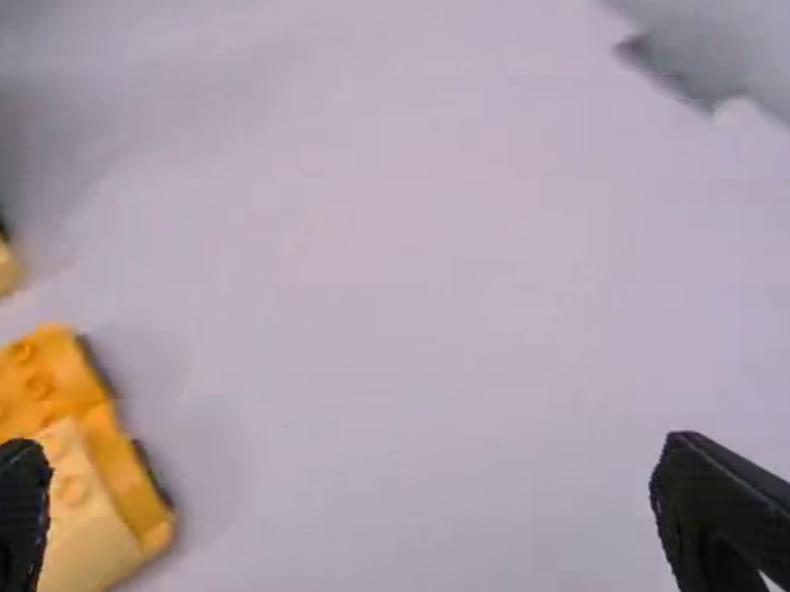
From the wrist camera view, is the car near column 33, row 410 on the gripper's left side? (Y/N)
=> Y
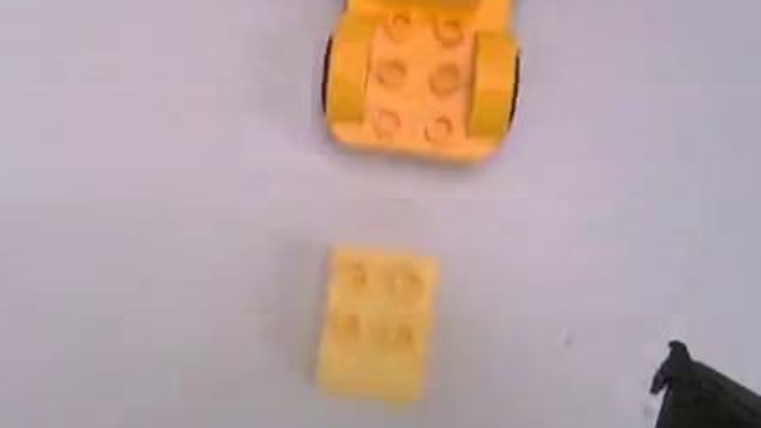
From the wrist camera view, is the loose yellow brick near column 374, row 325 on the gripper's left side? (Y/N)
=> N
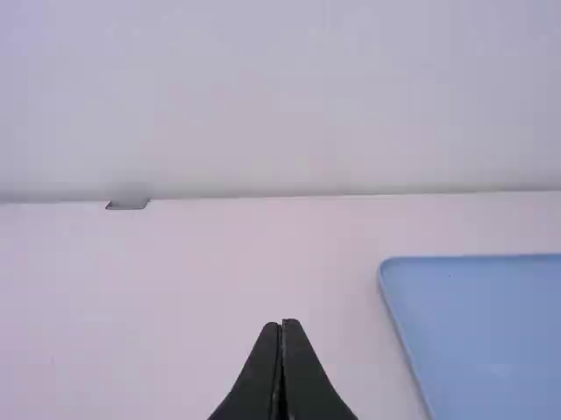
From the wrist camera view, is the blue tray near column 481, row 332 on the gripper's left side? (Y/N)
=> N
